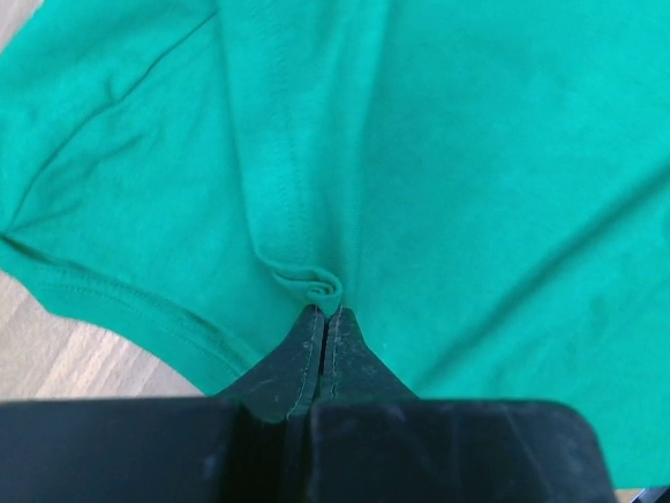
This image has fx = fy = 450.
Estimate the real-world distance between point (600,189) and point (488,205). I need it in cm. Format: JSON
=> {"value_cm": 5.3}
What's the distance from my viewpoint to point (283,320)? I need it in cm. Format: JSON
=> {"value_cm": 21.8}
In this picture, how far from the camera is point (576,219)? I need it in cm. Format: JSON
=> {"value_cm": 20.8}
